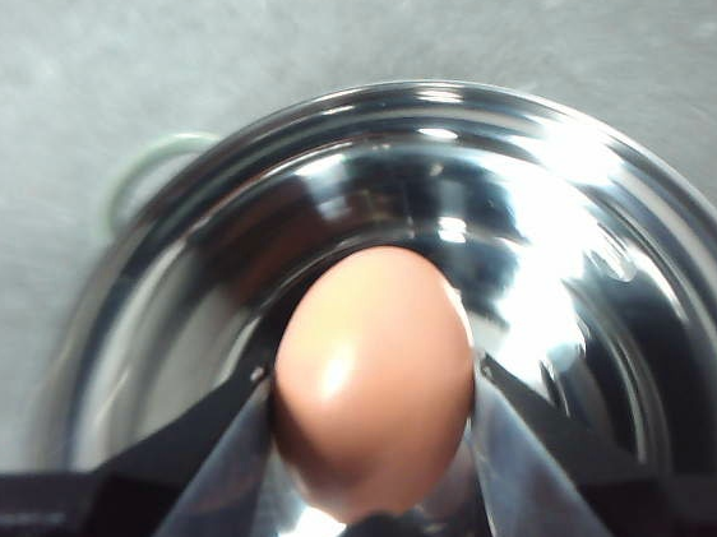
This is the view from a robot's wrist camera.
Question: I'm wondering how far pixel column 177, row 239 is from pixel column 264, row 467. [centimetres]
Answer: 13.7

Question: please estimate depth for pixel column 264, row 467
[centimetres]
Answer: 11.6

Question: Please tell me the depth of pixel column 222, row 10 as seen from the camera. [centimetres]
Answer: 46.8

